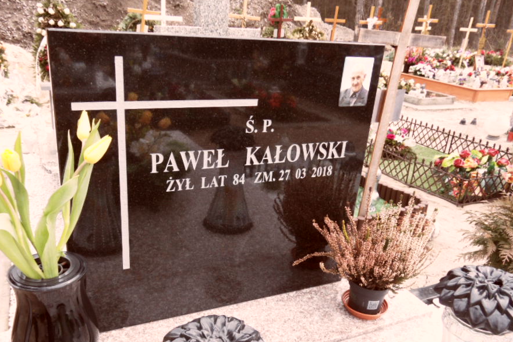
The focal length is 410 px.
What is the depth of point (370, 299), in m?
1.165
